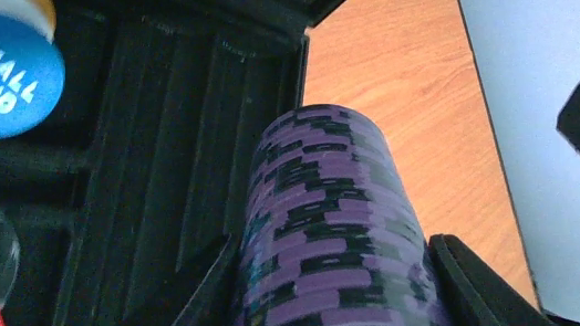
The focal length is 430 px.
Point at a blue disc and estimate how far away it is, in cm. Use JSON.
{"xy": [23, 64], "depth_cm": 16.8}
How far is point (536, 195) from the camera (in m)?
0.51
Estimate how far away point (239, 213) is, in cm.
24.0
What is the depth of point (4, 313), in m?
0.17
